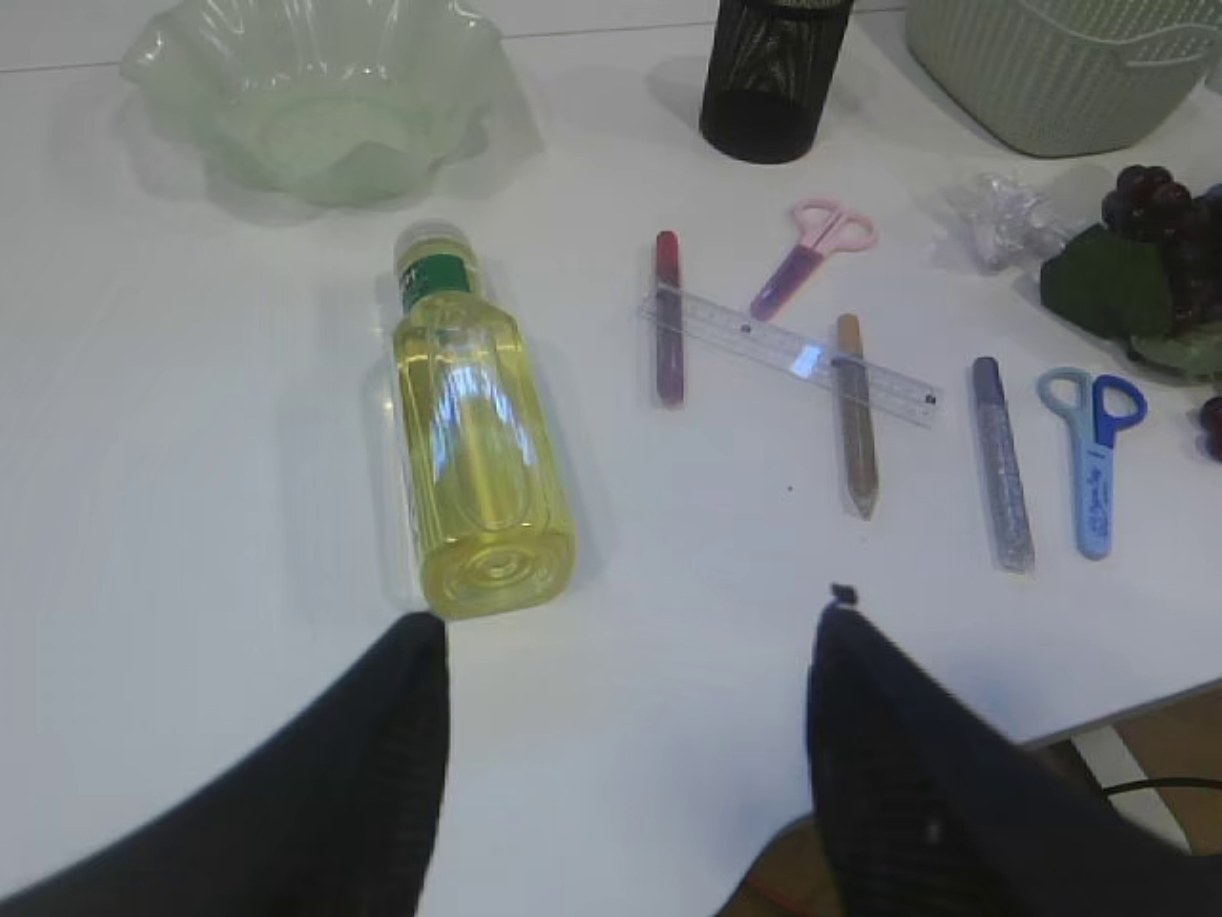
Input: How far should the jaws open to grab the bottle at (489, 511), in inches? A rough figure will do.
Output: about 2 in
